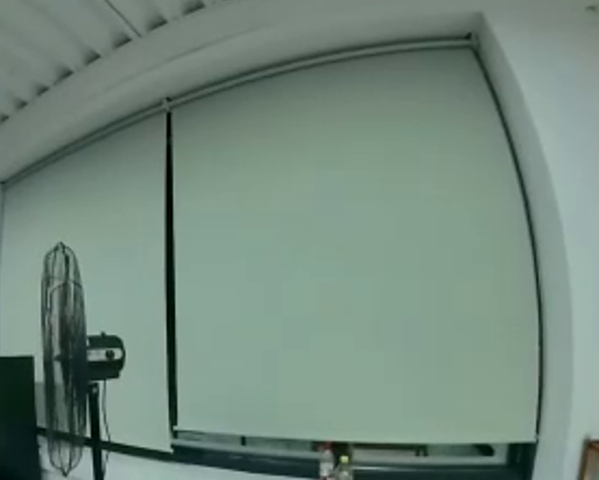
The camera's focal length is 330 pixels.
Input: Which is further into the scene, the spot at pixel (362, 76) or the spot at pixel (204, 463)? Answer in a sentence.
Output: Looking at the spot at pixel (362, 76) and the spot at pixel (204, 463), the one further back is the spot at pixel (362, 76).
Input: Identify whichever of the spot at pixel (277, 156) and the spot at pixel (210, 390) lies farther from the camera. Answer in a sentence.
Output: Of the pair the spot at pixel (277, 156) and the spot at pixel (210, 390), the one farther out is the spot at pixel (277, 156).
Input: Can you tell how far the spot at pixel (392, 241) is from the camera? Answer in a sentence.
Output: From the lens, the spot at pixel (392, 241) is about 1.61 m away.
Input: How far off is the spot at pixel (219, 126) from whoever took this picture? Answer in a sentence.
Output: The camera sees the spot at pixel (219, 126) at a depth of 1.93 m.
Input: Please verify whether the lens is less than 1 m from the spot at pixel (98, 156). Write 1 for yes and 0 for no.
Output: 0
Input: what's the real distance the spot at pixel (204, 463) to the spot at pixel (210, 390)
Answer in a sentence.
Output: Going straight from the spot at pixel (204, 463) to the spot at pixel (210, 390) covers 0.47 m.
